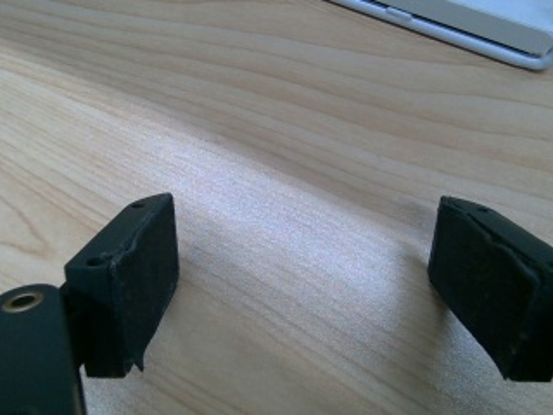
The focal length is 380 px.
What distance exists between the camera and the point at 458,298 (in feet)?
0.259

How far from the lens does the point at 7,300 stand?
0.203 feet

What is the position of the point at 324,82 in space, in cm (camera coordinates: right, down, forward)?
(1.8, -4.7, 13.9)

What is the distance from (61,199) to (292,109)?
81 millimetres

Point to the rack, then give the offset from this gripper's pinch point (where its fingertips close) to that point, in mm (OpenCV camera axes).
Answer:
(514, 30), offset (77, -70, 21)

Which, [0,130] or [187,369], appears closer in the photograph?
[187,369]

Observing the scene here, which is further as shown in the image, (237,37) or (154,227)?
(237,37)

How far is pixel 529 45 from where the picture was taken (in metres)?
0.136

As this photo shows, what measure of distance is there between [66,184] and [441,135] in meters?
0.124

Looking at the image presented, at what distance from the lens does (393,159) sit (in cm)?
12.3

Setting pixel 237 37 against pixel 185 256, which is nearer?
pixel 185 256

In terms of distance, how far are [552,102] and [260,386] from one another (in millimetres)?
139

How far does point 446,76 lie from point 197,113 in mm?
94

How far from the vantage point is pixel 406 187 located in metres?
0.118

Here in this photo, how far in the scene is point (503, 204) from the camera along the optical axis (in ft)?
0.379

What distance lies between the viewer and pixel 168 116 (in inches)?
5.15

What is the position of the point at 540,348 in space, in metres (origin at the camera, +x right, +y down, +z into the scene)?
(0.043, 0.023, 0.061)

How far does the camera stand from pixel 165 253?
86mm
